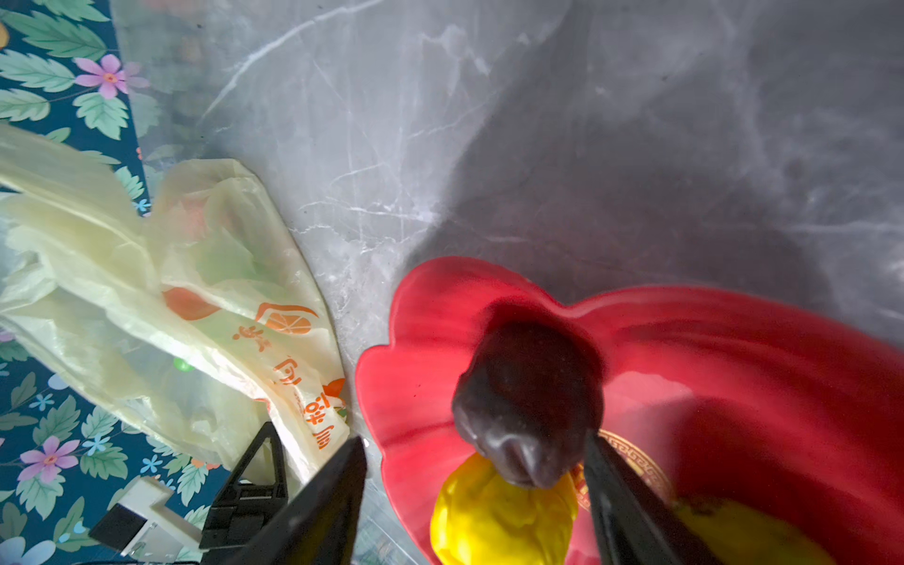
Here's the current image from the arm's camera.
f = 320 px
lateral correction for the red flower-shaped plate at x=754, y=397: right
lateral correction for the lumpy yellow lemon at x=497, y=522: right
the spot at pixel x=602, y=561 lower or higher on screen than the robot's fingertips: lower
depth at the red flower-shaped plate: 0.102 m
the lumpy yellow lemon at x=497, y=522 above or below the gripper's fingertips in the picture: below
